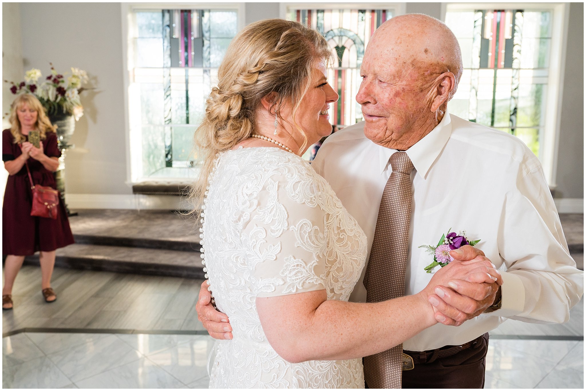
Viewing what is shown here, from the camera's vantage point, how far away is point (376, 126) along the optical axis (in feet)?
4.96

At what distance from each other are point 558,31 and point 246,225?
7.18 metres

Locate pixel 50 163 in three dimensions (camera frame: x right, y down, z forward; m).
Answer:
(-2.22, -0.29, 4.27)

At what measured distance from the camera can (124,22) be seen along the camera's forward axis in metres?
6.69

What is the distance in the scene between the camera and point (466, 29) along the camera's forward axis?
684 cm

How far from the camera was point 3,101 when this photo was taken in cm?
634

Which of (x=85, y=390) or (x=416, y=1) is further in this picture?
(x=416, y=1)

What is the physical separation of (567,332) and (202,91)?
219 inches

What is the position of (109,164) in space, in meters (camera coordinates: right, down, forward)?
(-2.77, -0.47, 7.03)

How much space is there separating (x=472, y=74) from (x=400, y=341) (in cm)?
666

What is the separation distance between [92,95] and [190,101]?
4.65 feet

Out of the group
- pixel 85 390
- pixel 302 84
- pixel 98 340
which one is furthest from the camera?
pixel 98 340

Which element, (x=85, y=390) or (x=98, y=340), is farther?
(x=98, y=340)

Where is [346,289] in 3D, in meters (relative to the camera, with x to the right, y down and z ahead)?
(0.14, 0.25, 1.26)

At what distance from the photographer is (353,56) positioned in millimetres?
6863

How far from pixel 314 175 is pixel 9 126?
6560 mm

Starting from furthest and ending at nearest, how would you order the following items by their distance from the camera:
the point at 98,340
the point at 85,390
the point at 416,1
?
the point at 416,1 > the point at 98,340 > the point at 85,390

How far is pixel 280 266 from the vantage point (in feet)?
3.28

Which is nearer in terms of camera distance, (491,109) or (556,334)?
(556,334)

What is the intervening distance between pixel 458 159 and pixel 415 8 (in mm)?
5836

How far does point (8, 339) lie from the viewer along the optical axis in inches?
139

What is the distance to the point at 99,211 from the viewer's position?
7035 mm

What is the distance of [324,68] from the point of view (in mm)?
1422
